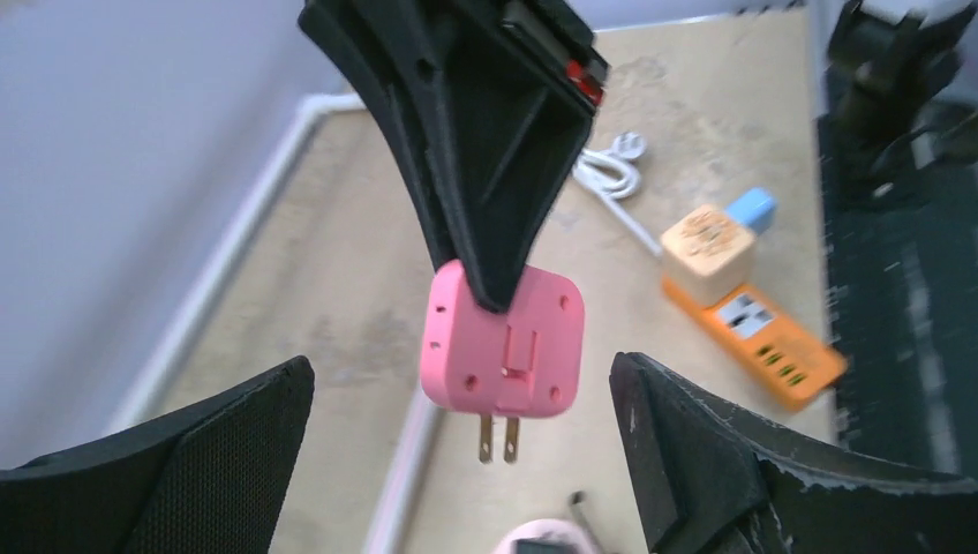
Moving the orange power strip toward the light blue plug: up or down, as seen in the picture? up
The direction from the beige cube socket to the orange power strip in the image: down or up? down
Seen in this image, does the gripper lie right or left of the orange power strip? left
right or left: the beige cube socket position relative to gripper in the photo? right
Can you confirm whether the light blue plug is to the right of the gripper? yes
